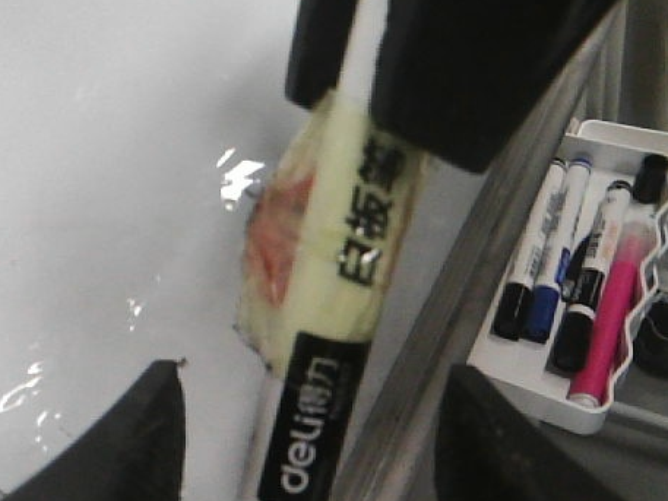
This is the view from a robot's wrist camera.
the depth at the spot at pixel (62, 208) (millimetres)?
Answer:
Maybe 179 mm.
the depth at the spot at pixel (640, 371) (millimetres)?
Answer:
Maybe 1228 mm.
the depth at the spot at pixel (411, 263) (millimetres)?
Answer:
Maybe 244 mm.
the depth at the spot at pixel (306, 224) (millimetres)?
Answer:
Maybe 104 mm.
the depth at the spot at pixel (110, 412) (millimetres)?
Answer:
Maybe 94 mm.
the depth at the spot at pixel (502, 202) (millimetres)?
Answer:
Maybe 275 mm.
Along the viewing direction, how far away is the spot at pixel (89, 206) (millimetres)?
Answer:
It's about 183 mm away.
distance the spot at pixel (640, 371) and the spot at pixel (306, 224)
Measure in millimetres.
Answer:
About 1251 mm, straight-line.
